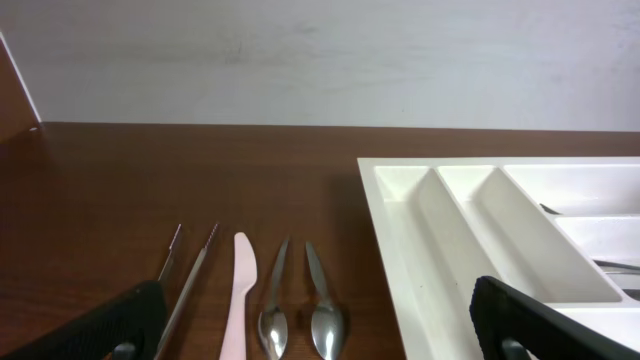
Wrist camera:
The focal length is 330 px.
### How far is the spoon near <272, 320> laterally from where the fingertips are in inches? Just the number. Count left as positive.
1.5

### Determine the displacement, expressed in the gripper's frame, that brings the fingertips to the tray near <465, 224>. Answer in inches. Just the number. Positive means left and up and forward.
(-5.5, -4.1, 7.6)

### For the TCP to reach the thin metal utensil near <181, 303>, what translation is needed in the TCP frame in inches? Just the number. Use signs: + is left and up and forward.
(4.8, -5.9, 5.4)

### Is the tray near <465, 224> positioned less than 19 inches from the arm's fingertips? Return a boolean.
True

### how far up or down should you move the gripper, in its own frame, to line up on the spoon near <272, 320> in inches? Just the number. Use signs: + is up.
-5.7

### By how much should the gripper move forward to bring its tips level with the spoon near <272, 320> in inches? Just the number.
4.5

